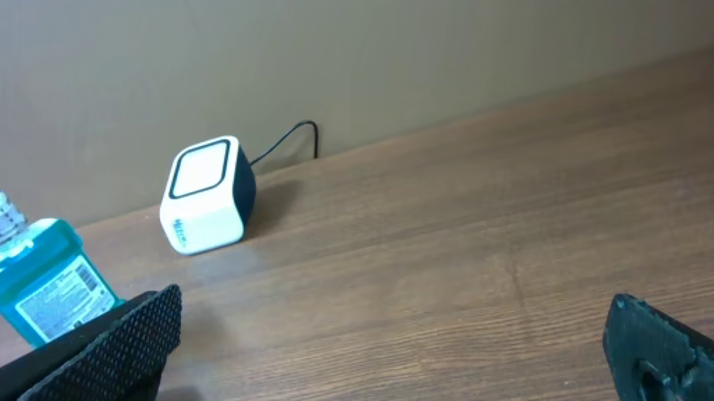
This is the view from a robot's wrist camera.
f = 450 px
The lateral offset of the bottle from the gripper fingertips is 27.3 cm left.
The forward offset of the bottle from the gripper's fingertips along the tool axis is 19.8 cm.
